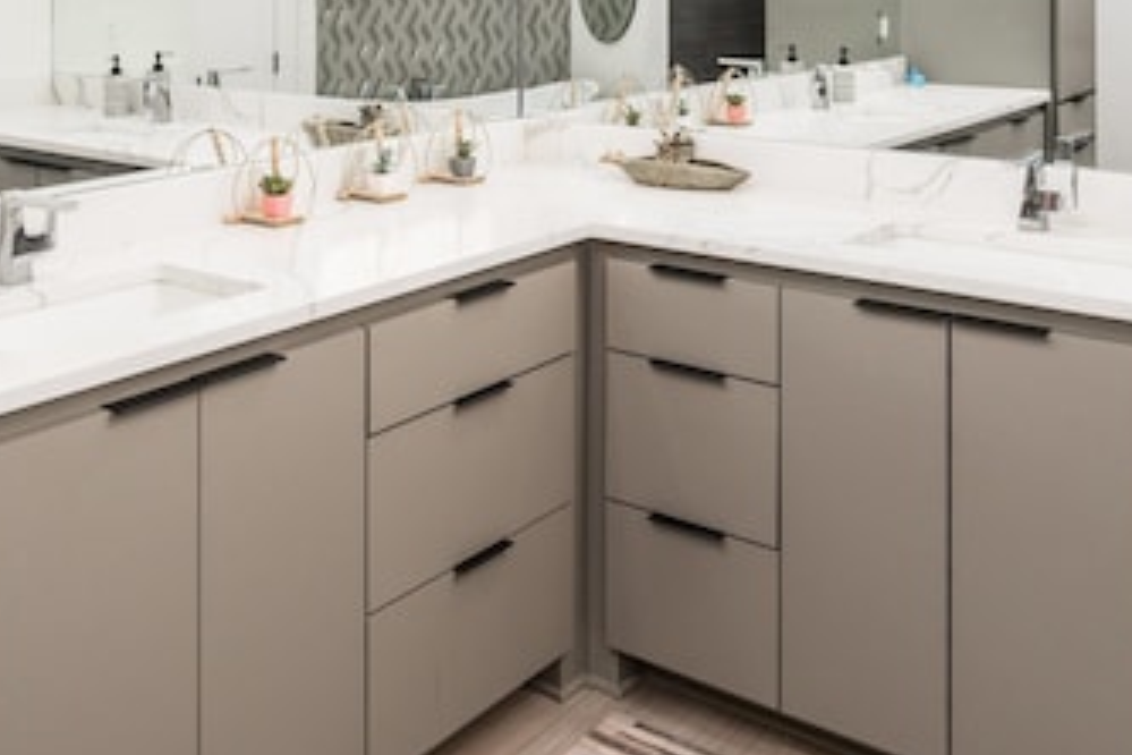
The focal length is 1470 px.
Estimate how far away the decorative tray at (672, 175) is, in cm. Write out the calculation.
Endpoints: (615, 165), (748, 173)
True size ≈ 27.9 cm
Apparent size = √((748 − 615)² + (173 − 165)²) = 133 px
Depth = focal length × true size / apparent size = 1470 × 27.9 / 133 = 308.4 cm
